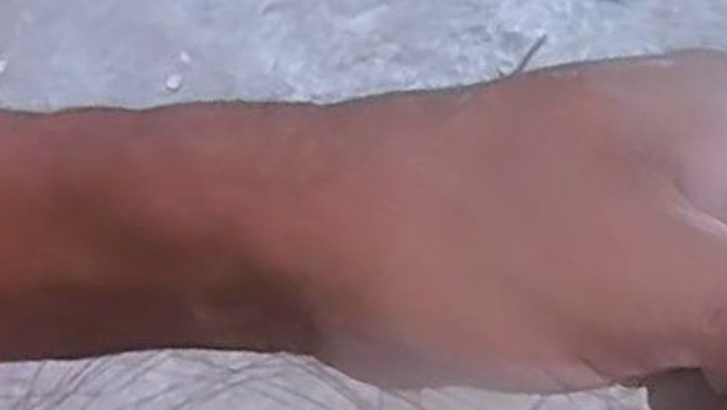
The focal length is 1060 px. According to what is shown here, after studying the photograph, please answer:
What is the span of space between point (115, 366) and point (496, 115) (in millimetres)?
491

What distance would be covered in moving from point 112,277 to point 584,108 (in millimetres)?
97

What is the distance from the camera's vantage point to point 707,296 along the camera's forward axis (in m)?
0.169

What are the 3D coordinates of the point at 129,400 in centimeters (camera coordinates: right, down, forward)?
(-12.9, 11.0, 62.8)

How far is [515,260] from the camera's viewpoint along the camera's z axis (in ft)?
0.555

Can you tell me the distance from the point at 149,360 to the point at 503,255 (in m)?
0.486

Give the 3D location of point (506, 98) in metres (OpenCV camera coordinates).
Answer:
(0.025, -0.018, 0.182)

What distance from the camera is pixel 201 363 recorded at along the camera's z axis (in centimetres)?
62.7

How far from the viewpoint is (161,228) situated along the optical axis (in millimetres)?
196

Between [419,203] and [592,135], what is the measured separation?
0.102 ft

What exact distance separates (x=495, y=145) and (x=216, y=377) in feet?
1.557

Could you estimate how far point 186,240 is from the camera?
0.195 m

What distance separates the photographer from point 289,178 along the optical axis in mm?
187

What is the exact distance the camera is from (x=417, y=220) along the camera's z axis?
176mm

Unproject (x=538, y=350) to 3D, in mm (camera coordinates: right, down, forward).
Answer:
(29, 24, 171)

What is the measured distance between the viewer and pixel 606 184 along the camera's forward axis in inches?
6.69

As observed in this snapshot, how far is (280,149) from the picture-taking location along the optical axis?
0.622 ft
